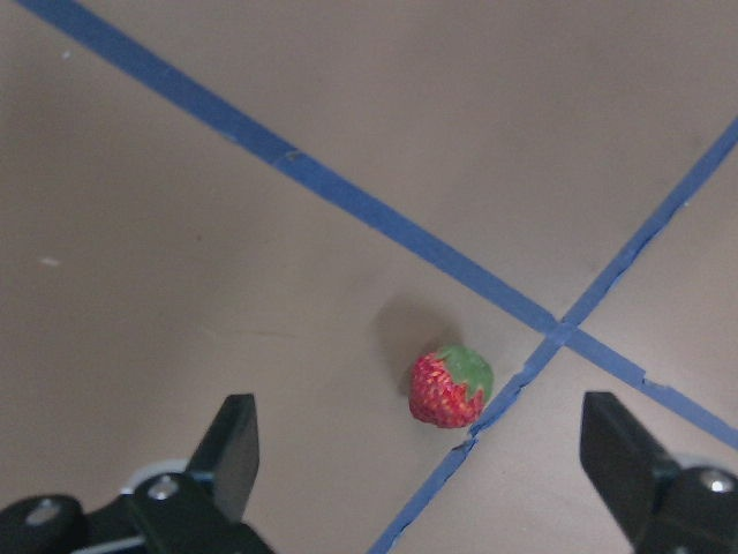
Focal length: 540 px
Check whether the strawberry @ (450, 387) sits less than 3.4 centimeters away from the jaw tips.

No

